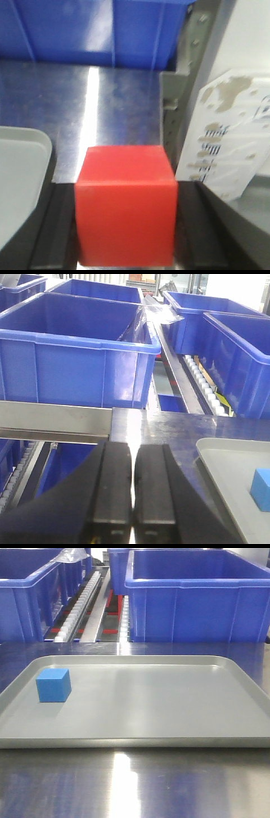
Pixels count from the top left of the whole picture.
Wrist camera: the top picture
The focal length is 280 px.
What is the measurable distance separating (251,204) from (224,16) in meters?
0.733

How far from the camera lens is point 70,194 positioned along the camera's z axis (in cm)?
10.8

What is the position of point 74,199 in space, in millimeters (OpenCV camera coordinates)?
(-22, 24, 104)

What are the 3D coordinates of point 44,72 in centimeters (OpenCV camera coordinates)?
(-13.7, -9.4, 41.8)

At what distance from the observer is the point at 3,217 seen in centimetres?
28.3

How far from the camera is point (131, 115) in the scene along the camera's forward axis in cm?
38.0

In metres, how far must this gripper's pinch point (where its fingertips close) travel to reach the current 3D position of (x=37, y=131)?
0.237

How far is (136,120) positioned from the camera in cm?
37.5

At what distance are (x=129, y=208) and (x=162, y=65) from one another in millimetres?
363

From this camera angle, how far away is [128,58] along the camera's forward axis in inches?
16.51

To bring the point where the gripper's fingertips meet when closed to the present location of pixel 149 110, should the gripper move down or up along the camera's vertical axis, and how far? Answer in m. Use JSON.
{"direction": "up", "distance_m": 0.060}

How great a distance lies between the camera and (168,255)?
0.101 meters

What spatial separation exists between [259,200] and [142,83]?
2.813 ft

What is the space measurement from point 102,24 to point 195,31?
21.8 centimetres

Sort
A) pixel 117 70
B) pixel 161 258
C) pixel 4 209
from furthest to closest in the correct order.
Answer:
1. pixel 117 70
2. pixel 4 209
3. pixel 161 258

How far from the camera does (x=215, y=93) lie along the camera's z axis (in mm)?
707

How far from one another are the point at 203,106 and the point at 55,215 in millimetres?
681

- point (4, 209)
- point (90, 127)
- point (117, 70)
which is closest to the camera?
point (4, 209)

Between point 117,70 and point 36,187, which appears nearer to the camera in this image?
point 36,187

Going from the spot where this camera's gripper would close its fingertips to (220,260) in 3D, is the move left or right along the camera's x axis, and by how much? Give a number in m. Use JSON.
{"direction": "right", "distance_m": 0.029}

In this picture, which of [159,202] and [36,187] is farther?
[36,187]

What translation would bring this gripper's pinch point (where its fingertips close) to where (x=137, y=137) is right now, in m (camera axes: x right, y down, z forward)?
(0.009, -0.023, 0.237)

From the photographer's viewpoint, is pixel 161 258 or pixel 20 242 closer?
pixel 20 242

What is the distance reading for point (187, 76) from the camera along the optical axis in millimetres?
441

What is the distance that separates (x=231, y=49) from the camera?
2.036 feet

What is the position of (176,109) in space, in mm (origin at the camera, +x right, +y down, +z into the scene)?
(100, -60, 674)

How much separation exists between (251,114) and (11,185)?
0.652 m
